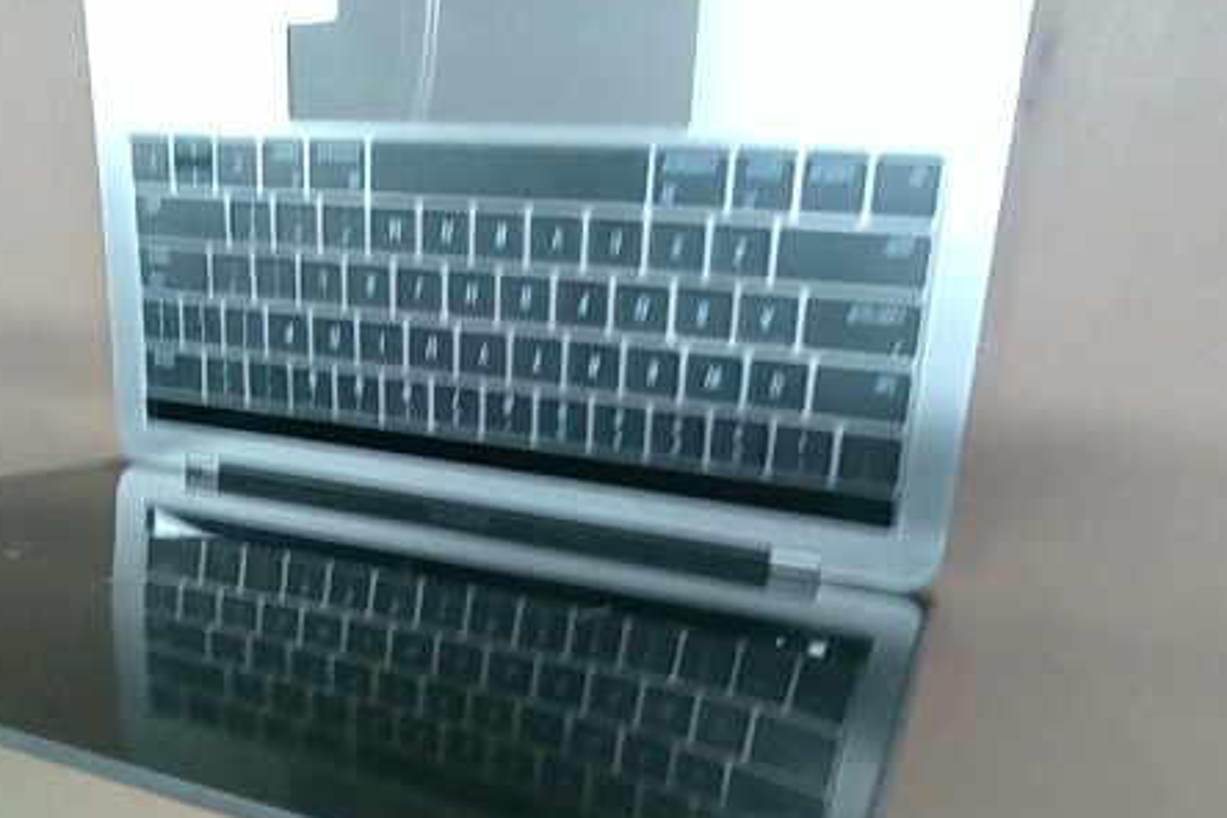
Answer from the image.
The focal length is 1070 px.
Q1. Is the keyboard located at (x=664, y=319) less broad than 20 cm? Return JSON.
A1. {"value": true}

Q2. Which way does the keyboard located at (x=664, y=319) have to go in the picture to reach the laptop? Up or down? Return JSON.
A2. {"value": "up"}

